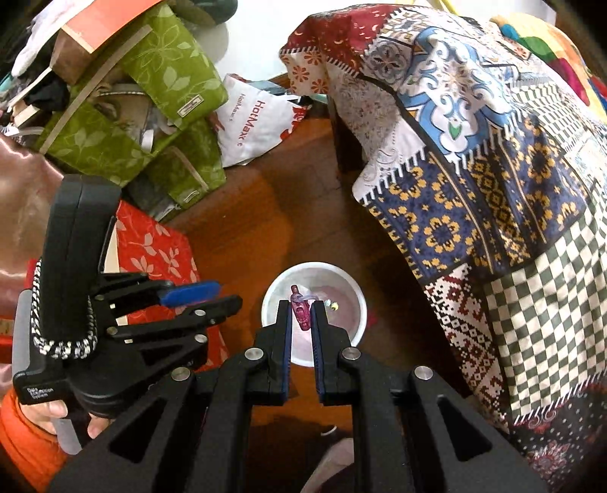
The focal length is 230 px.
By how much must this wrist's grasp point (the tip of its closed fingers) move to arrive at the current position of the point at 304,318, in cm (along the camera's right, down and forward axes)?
(0.3, 0.3, 0.3)

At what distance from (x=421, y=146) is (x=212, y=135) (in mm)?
708

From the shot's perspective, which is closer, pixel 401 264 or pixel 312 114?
pixel 401 264

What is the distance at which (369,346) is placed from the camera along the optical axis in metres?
0.521

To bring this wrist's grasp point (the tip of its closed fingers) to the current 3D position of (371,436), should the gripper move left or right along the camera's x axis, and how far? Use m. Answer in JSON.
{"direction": "right", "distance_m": 0.017}

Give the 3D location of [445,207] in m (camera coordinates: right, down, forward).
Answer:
(0.155, -0.045, 0.205)

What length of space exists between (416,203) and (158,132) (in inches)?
21.41

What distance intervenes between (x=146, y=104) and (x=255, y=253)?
497 millimetres

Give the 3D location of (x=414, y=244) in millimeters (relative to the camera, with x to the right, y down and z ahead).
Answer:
(132, -7, 240)

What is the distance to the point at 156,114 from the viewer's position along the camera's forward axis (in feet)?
1.270

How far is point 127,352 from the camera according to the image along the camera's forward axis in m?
0.084

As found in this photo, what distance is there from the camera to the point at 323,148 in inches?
28.32

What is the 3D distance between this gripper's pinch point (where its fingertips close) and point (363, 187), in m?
0.166

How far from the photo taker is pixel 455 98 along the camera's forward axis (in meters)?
0.144

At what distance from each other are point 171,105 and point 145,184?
34.1cm

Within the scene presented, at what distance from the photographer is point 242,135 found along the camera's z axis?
0.685 metres

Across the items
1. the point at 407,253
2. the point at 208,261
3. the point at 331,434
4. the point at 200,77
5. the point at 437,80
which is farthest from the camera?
the point at 208,261

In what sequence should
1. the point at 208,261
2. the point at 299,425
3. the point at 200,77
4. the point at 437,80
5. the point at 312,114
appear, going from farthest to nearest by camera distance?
the point at 312,114 → the point at 208,261 → the point at 299,425 → the point at 200,77 → the point at 437,80

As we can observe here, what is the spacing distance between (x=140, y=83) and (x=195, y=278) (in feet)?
1.789

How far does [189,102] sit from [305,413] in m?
0.785

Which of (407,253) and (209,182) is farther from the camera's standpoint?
(209,182)

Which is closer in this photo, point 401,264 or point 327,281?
point 327,281

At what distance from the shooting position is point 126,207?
1.509 ft

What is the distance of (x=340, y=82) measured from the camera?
0.910 ft

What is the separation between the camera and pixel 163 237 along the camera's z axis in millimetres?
570

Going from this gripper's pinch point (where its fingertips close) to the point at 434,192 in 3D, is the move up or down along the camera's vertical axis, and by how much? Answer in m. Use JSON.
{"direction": "up", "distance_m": 0.097}

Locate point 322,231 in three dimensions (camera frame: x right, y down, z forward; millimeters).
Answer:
(70, -54, 638)
